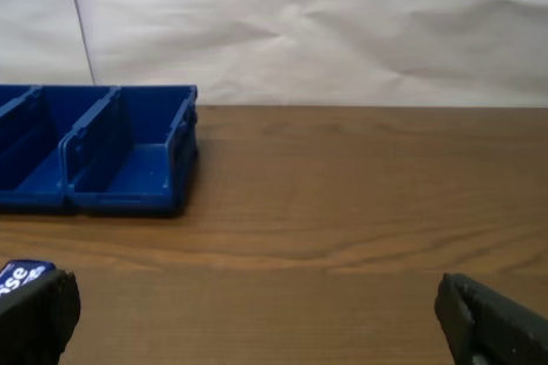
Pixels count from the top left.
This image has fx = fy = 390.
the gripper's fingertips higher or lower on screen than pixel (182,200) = lower
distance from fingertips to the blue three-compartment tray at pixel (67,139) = 0.307 meters
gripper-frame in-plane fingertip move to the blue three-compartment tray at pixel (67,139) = left 0.179 meters, down 0.078 meters
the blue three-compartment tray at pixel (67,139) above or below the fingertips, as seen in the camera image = above
